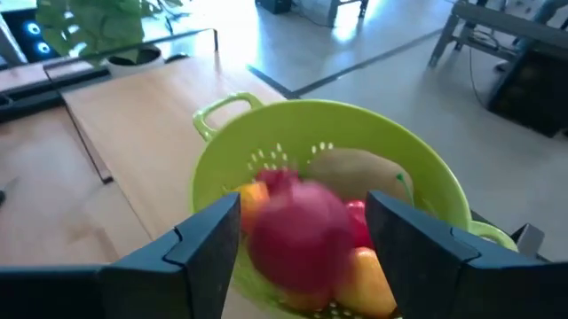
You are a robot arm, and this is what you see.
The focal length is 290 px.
<question>Compute the x-y correction (end-effector frame, no approach) needed to point the gripper at the blurred red fruit. Use inches. Use a full sentence.</question>
<answer>The sideways and vertical offset from the gripper's axis to the blurred red fruit is 0.1 inches to the left and 0.7 inches down.</answer>
<question>what sideways move puts the gripper in line with the brown-green kiwi-like ball (inches)? Use a full sentence.</question>
<answer>For the fingers to line up with the brown-green kiwi-like ball, the hand should shift 1.4 inches to the right.</answer>
<question>Before grasping the green colander, should you move the gripper right?</question>
<answer>Yes.</answer>
<question>how far in front of the tool tip is the brown-green kiwi-like ball, along the approach
Use inches. Use a full sentence.</question>
<answer>The forward offset of the brown-green kiwi-like ball from the gripper's fingertips along the gripper's axis is 2.8 inches.</answer>
<question>How far forward, along the gripper's axis, is the green colander from the tips of the jaws (inches)? Use a full sentence.</question>
<answer>Looking down the gripper's axis, the fingertips are behind the green colander by 2.8 inches.</answer>
